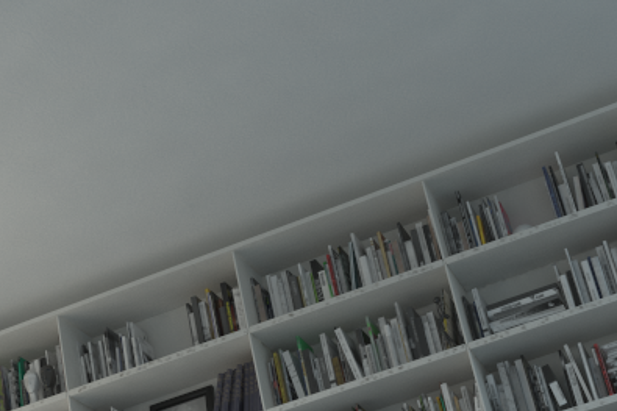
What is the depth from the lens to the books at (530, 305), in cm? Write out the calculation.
Edges: (486, 312), (563, 294)
Real size across the view ≈ 30.8 cm
Apparent size = √((563 − 486)² + (312 − 294)²) = 79 px
Focal length ≈ 1390 px
Depth = focal length × real size / apparent size = 1390 × 30.8 / 79 = 541.9 cm
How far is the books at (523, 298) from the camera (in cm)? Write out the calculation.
Edges: (484, 306), (563, 298)
Real size across the view ≈ 30.9 cm
Apparent size = √((563 − 484)² + (306 − 298)²) = 79 px
Depth = focal length × real size / apparent size = 1390 × 30.9 / 79 = 543.7 cm
